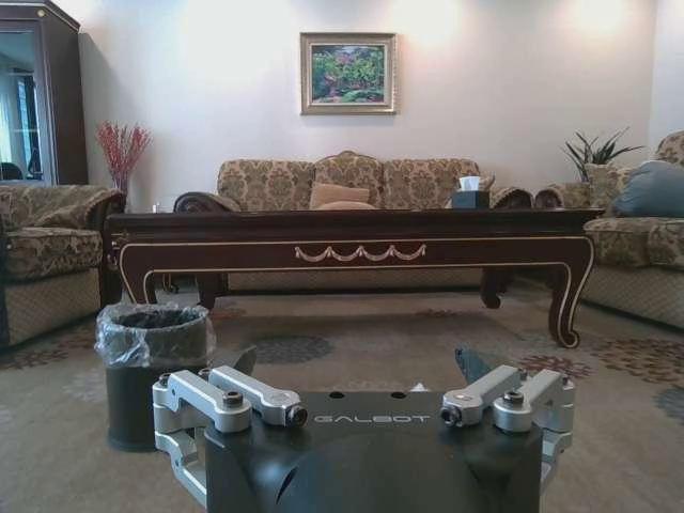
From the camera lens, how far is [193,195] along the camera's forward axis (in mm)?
2652

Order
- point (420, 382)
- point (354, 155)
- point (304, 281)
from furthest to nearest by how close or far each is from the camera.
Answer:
1. point (354, 155)
2. point (304, 281)
3. point (420, 382)

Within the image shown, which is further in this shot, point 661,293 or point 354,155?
point 354,155

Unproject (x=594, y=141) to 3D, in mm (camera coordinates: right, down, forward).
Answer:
(2241, -1028, 3599)

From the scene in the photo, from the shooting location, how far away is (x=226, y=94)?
3.499 meters

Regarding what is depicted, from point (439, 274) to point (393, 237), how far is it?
133.5cm

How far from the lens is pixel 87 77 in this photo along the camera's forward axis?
3461 mm

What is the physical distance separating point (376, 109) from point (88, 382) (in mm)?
2996

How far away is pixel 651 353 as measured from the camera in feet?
4.761

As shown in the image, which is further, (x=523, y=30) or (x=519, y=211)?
(x=523, y=30)

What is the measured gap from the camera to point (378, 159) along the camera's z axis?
140.78 inches

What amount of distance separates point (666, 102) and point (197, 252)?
158.15 inches

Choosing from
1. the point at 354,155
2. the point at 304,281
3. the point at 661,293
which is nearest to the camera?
the point at 661,293

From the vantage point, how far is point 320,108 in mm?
3518

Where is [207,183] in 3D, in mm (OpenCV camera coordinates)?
(-1096, -654, 3565)

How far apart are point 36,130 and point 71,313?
208.2 cm

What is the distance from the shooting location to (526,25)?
11.497 ft

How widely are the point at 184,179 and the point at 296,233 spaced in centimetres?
247.4

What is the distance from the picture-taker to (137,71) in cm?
346.5

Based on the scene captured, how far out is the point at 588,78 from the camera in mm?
3553

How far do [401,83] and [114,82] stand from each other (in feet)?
7.874

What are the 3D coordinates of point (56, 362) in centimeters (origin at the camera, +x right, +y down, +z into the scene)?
(-97.9, 36.0, 144.9)

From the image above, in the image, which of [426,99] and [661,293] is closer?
[661,293]
